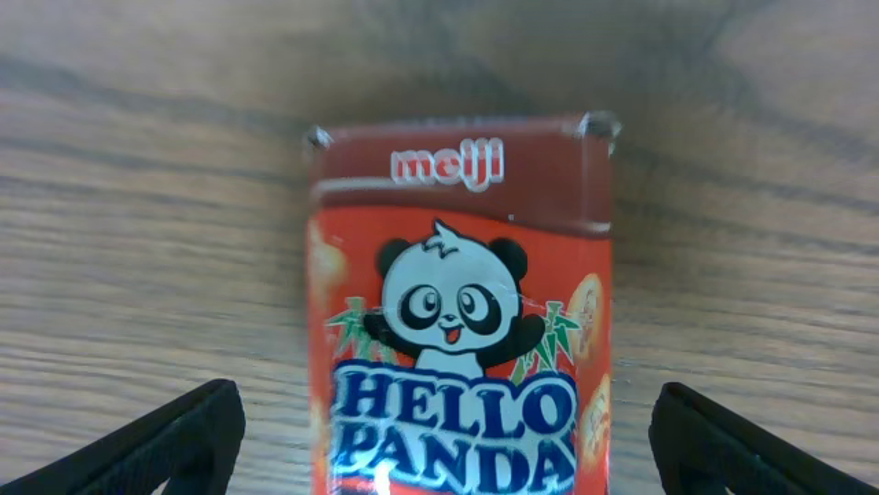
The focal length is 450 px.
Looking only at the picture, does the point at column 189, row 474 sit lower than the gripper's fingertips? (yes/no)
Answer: Yes.
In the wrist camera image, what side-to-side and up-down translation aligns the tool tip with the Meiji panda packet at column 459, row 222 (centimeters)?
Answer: 0.4 cm to the right, 3.7 cm up.
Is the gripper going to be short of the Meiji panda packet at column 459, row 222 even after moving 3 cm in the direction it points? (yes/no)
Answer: No.
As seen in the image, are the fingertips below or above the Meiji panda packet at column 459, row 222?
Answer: Below.
